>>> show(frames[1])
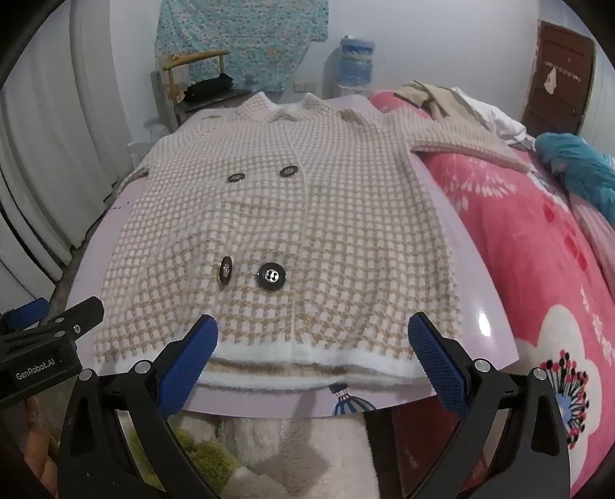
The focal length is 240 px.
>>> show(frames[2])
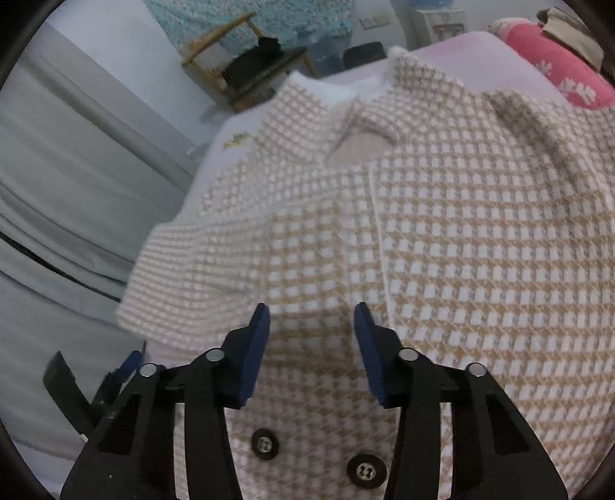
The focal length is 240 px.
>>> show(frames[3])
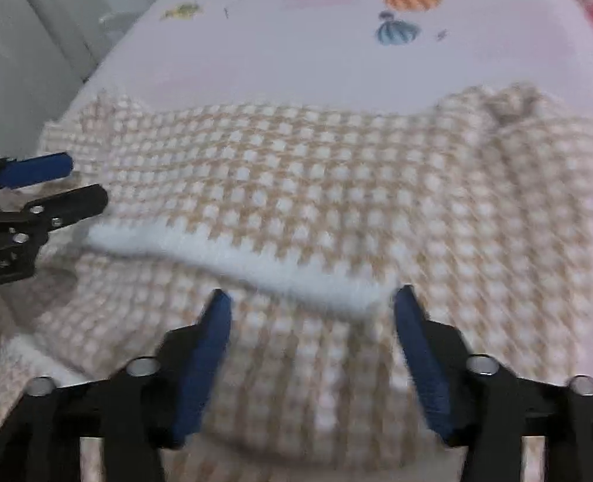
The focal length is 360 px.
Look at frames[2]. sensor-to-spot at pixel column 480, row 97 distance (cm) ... 13.3
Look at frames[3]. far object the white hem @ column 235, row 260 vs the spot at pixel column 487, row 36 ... spot at pixel column 487, row 36
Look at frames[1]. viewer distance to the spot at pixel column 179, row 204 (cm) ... 28.7
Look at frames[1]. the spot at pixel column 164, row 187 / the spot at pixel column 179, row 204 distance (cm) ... 7.0
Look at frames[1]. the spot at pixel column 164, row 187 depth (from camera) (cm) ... 31.6
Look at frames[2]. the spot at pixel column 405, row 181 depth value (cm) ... 16.1
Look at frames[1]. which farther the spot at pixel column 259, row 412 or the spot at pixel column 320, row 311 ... spot at pixel column 320, row 311
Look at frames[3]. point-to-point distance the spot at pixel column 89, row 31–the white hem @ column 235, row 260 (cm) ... 164.7
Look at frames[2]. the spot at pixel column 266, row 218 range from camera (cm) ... 21.1
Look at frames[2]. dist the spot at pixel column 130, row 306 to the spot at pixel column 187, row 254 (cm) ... 9.8
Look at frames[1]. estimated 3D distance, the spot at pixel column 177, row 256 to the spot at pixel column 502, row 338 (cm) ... 34.1
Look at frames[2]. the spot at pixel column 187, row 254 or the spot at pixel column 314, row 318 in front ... spot at pixel column 314, row 318
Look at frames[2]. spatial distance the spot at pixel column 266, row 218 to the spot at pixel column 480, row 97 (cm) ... 22.8
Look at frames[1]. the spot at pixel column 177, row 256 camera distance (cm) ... 21.0
